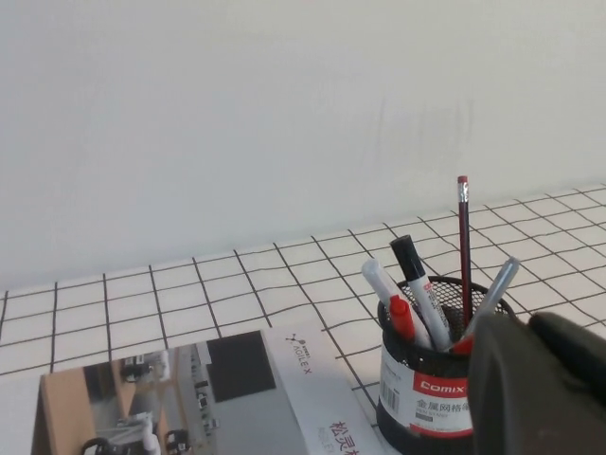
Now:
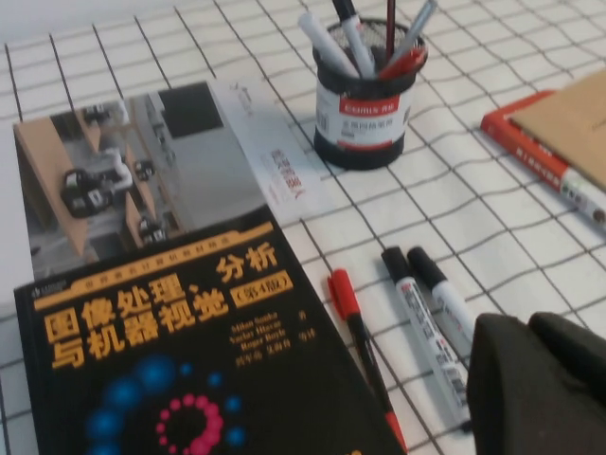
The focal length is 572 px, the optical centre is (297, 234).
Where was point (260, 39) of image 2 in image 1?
[321, 285]
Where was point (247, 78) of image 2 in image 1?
[305, 328]
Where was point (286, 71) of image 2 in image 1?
[349, 322]
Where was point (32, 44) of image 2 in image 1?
[83, 283]
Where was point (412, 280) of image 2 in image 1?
out of view
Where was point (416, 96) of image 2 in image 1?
hidden
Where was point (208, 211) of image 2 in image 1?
out of view
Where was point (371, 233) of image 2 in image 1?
out of view
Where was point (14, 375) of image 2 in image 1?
out of view
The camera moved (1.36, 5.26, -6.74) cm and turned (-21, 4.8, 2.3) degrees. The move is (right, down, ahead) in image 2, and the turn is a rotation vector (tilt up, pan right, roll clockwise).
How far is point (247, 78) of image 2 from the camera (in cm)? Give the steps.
In image 1: (305, 328)
Lens distortion: small
With the camera's turn undone = (305, 328) rotated by (21, -4.8, -2.3) degrees = (256, 116)
Shift in y = 116 − 78 = 38 px
Pixels from centre = 116 − 234 = -118 px
Depth = (focal length × move down − pixels from centre × move ahead) / shift = (572 × 5.26 − (-118) × (-6.74)) / 38 = (3008.72 − 795.32) / 38 = 2213.4 / 38 = 58.2 cm
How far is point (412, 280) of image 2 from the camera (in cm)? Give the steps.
In image 1: out of view, so can't triangulate
Depth by eye ≈ 41.2 cm
